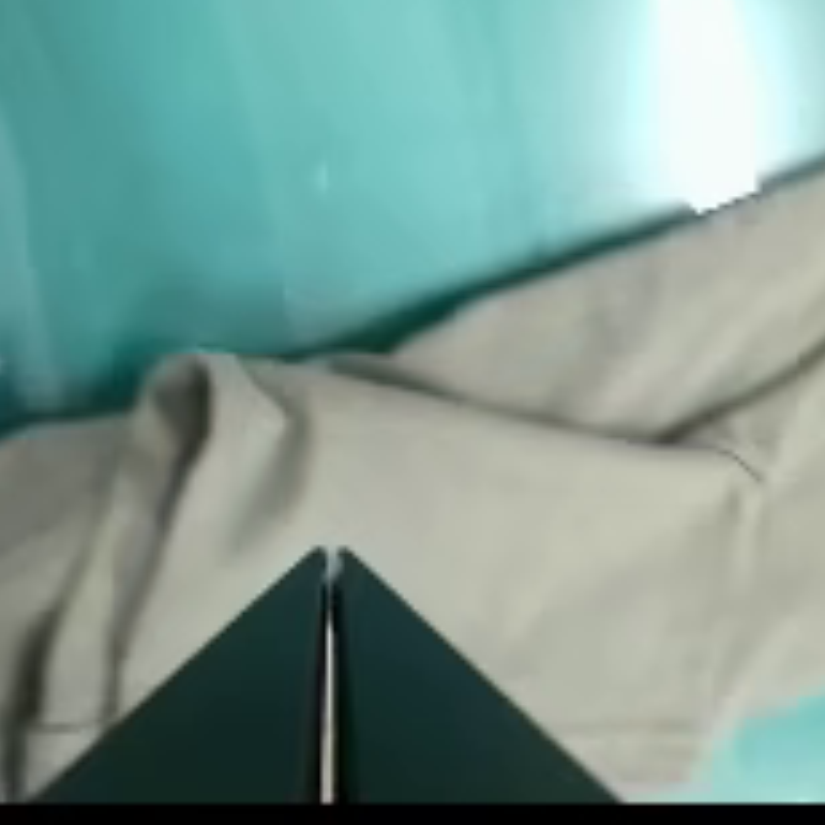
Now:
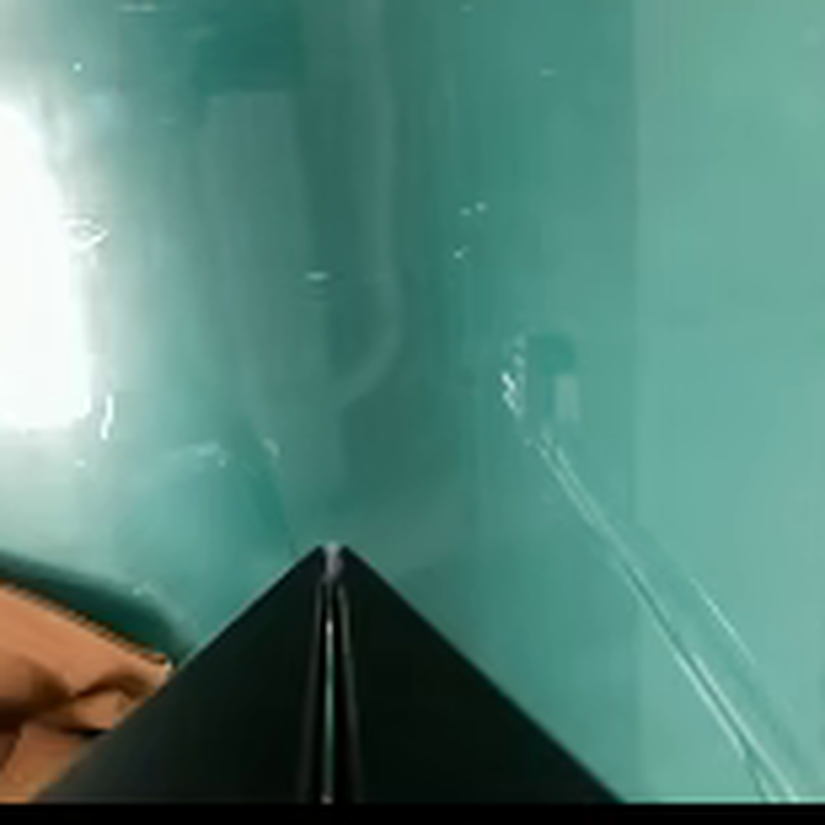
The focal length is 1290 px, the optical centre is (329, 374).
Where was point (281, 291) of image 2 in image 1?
out of view
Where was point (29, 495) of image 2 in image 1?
out of view
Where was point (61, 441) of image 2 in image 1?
out of view
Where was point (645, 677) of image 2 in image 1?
out of view
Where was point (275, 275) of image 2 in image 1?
out of view
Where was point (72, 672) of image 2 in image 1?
out of view
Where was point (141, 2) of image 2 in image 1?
out of view
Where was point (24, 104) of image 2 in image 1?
out of view
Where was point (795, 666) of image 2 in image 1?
out of view
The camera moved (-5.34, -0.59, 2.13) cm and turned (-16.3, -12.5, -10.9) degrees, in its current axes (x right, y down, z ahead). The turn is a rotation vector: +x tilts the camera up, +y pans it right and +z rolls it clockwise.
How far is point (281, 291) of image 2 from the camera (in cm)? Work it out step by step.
Same point in image 1: out of view, so can't triangulate
Depth by eye: about 28.4 cm
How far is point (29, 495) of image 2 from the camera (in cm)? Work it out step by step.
Same point in image 1: out of view, so can't triangulate
Depth by eye: about 29.6 cm
